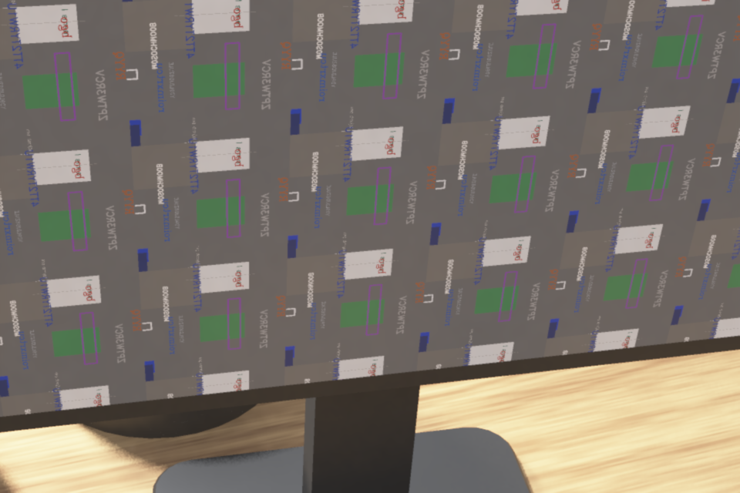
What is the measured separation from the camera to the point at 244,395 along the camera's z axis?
67.3 centimetres

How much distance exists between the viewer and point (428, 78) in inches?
22.90

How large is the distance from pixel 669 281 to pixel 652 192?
6.0 centimetres

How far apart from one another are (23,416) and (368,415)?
0.575 feet

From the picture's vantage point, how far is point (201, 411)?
83.8 cm

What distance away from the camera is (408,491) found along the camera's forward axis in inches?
29.83

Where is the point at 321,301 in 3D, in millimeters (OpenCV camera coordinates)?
(-23, 26, 645)

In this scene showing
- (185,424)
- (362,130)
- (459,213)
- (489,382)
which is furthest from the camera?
(489,382)

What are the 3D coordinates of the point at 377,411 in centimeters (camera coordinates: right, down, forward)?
(0.4, 8.6, 71.4)

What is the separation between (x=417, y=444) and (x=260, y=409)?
0.104m

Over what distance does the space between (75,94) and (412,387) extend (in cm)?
25.0

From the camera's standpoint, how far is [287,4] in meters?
0.546

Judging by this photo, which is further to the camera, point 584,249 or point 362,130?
point 584,249

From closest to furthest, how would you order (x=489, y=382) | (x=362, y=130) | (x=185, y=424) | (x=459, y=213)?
1. (x=362, y=130)
2. (x=459, y=213)
3. (x=185, y=424)
4. (x=489, y=382)

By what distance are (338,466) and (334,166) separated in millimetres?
203

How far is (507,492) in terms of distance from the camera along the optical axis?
810mm

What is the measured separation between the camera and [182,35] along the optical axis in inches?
21.42

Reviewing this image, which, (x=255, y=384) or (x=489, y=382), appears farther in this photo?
(x=489, y=382)

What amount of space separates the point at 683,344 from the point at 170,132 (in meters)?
0.304

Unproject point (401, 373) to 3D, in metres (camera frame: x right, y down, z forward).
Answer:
(0.016, 0.064, 0.687)

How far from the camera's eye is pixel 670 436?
868 millimetres

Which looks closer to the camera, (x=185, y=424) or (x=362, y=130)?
(x=362, y=130)

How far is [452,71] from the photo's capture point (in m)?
0.582
